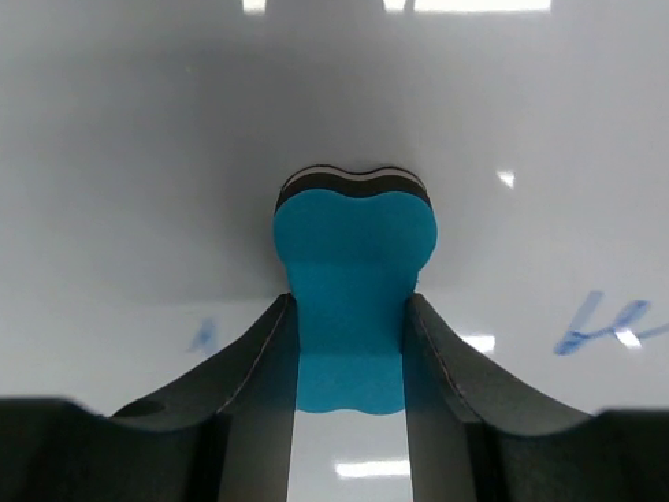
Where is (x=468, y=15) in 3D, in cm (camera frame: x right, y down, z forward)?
(3.2, -5.6, 12.5)

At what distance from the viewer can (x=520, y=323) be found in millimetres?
169

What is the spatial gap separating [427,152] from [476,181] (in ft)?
0.054

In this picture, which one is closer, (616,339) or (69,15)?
(69,15)

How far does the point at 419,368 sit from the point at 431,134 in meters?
0.063

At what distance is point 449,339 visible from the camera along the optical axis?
0.107 m

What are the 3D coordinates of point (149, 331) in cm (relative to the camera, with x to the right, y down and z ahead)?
(-5.6, 2.5, 16.4)

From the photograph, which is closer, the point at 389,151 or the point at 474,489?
the point at 474,489

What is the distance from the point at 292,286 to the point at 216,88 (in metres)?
0.053

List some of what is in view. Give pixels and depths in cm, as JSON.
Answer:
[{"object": "whiteboard", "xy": [122, 116], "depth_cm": 13.3}, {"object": "blue eraser", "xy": [353, 253], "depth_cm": 13.4}]

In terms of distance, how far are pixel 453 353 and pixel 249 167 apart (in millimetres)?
73

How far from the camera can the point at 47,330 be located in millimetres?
163

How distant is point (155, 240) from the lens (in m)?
0.149

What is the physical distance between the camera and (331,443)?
0.191m

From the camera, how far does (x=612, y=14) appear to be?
0.125 metres

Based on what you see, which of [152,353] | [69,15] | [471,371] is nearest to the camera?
[471,371]

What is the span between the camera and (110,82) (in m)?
0.129

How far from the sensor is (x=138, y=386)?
0.175 m
